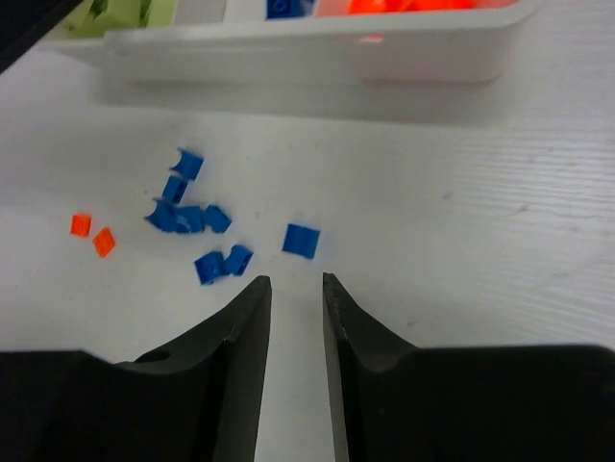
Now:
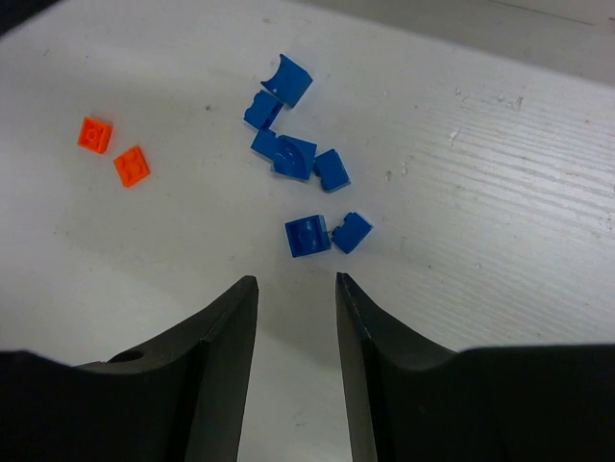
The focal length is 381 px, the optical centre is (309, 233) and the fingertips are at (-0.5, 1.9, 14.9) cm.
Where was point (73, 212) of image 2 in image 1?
[71, 282]
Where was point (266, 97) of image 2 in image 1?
[174, 179]
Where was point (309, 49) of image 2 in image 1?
[198, 141]
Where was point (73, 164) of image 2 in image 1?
[68, 247]
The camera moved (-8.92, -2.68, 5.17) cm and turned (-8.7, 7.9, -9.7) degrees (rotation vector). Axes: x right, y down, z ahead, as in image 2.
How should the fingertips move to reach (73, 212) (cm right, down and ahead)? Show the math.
Match in image 1: (71, 282)
Lens distortion: small
Corrected for the turn = (71, 282) rotated by (8.7, -7.9, 9.7) degrees = (-10, 176)
Parallax in x = -10 - 73 = -83 px
Pixels from centre = -10 - 309 = -319 px
Depth = (focal length · move right - pixels from centre · move ahead) / parallax = (381 · (-8.92) - (-319) · 5.17) / (-83) = (-3398.52 - (-1649.23)) / (-83) = -1749.29 / (-83) = 21.1 cm
Right of the camera = (x - centre x) · depth / focal length = (73 - 309) · 21.1 / 381 = -13.1 cm
Down from the camera = (y - centre y) · depth / focal length = (212 - 233) · 21.1 / 381 = -1.2 cm
Offset = (right, down, depth) - fingertips = (-13.1, -1.2, 21.1) - (-0.5, 1.9, 14.9) = (-12.6, -3.1, 6.2) cm
Is that point where the fingertips would close? no
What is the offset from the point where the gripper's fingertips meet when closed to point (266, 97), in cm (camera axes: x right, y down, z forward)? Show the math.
Match in image 1: (174, 179)
Lens distortion: small
Corrected for the turn = (174, 179) rotated by (8.7, -7.9, 9.7) degrees = (122, 84)
Parallax in x = 122 - 266 = -144 px
Pixels from centre = 122 - 309 = -187 px
Depth = (focal length · move right - pixels from centre · move ahead) / parallax = (381 · (-8.92) - (-187) · 5.17) / (-144) = (-3398.52 - (-966.79)) / (-144) = -2431.73 / (-144) = 16.9 cm
Right of the camera = (x - centre x) · depth / focal length = (266 - 309) · 16.9 / 381 = -1.9 cm
Down from the camera = (y - centre y) · depth / focal length = (97 - 233) · 16.9 / 381 = -6.0 cm
Offset = (right, down, depth) - fingertips = (-1.9, -6.0, 16.9) - (-0.5, 1.9, 14.9) = (-1.4, -7.9, 2.0) cm
Is that point where the fingertips would close? no
